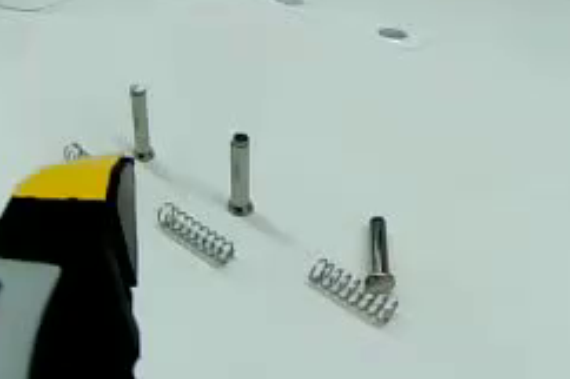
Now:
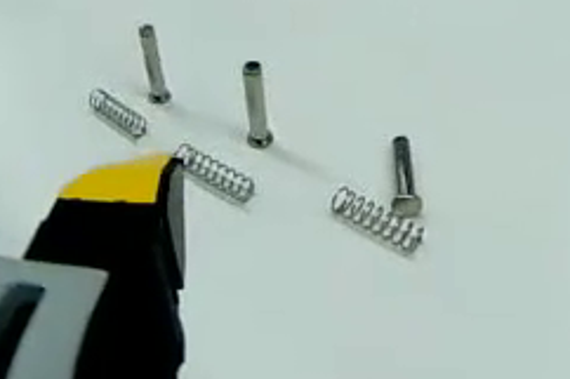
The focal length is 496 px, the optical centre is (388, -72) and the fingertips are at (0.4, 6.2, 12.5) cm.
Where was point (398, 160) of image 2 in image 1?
[375, 239]
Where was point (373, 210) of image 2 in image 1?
[350, 282]
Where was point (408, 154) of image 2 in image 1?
[384, 234]
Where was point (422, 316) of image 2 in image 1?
out of view
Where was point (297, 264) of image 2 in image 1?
[273, 328]
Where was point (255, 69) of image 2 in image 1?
[243, 141]
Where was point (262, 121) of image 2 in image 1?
[244, 190]
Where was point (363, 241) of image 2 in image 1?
[339, 311]
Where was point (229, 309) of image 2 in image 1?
[204, 363]
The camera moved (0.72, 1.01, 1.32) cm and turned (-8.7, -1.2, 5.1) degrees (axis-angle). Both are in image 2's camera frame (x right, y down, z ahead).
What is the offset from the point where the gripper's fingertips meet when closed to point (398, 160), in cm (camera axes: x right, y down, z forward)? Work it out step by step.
In image 1: (375, 239)
Lens distortion: too large to triangulate
Depth by eye ≈ 26.1 cm
Right of the camera ≈ 0.6 cm
Down from the camera ≈ 13.3 cm
From the fingertips = (right, down, depth) - fingertips = (0.6, 13.3, 26.1) - (0.4, 6.2, 12.5) = (0.2, 7.1, 13.6) cm
If I closed now, would that point be between the fingertips? no
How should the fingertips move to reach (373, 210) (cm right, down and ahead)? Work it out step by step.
In image 1: (350, 282)
Lens distortion: too large to triangulate
Depth by eye ≈ 23.9 cm
Right of the camera ≈ -0.8 cm
Down from the camera ≈ 15.4 cm
From the fingertips = (right, down, depth) - fingertips = (-0.8, 15.4, 23.9) - (0.4, 6.2, 12.5) = (-1.2, 9.2, 11.4) cm
If I closed now, would that point be between the fingertips? no
